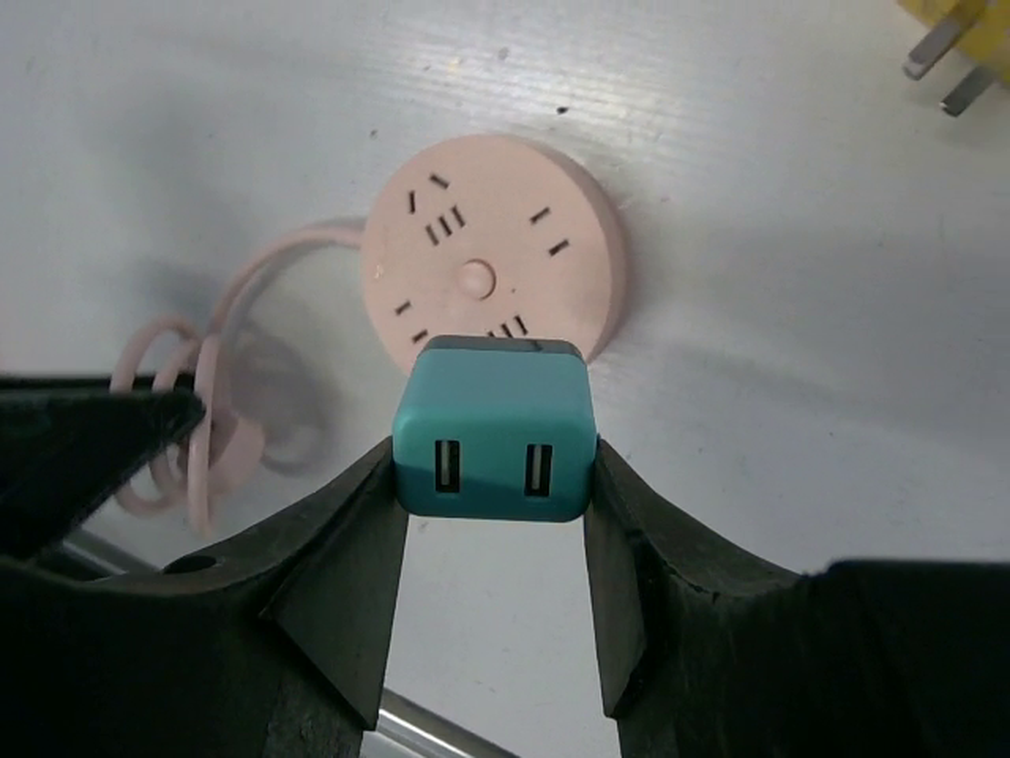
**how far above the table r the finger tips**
approximately 10.9 centimetres

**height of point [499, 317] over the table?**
approximately 2.9 centimetres

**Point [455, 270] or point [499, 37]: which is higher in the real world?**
point [455, 270]

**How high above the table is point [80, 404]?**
approximately 9.5 centimetres

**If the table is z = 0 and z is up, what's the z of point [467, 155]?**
approximately 2.8 centimetres

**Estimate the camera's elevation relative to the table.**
approximately 23.7 centimetres

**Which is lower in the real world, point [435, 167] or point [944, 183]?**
point [944, 183]

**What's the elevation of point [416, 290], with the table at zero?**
approximately 2.8 centimetres

